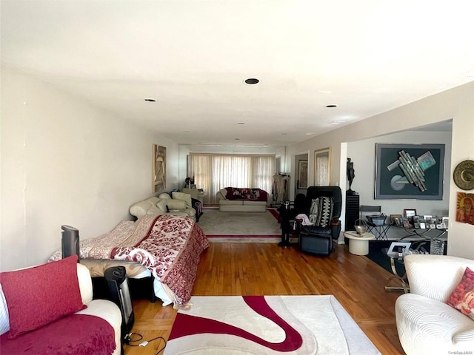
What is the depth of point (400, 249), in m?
3.205
